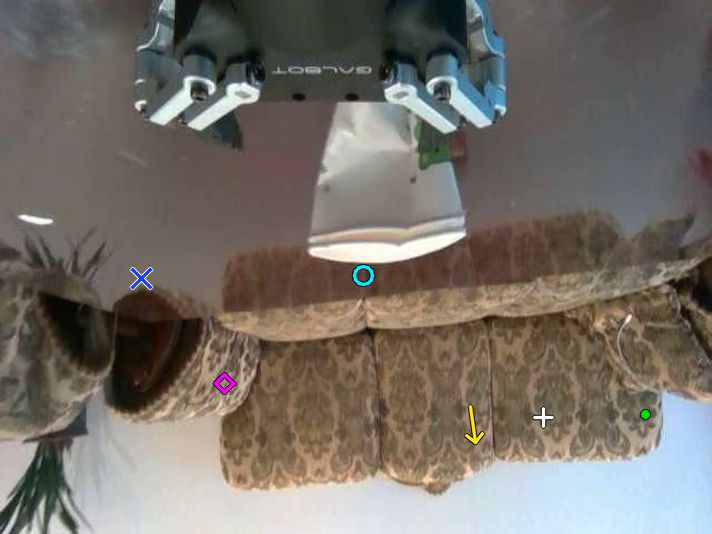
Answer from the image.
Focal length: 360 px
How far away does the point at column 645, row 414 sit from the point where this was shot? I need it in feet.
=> 5.2 ft
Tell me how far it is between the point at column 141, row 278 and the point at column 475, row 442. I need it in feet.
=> 5.0 ft
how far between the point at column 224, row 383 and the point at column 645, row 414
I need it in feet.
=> 5.9 ft
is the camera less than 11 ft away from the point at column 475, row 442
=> Yes
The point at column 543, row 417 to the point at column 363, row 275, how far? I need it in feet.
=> 4.6 ft
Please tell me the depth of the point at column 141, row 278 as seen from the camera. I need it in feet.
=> 1.7 ft
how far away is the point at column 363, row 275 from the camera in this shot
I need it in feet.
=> 2.0 ft
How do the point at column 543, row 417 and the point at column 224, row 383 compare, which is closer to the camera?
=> The point at column 224, row 383
